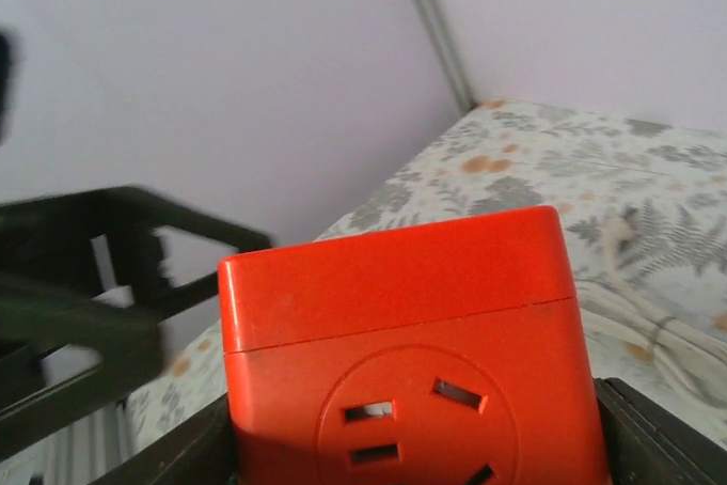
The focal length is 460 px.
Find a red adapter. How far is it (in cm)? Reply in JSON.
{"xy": [410, 386], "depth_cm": 7.4}
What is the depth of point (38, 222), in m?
0.169
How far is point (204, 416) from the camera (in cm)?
7.3
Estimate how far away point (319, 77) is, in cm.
66.4
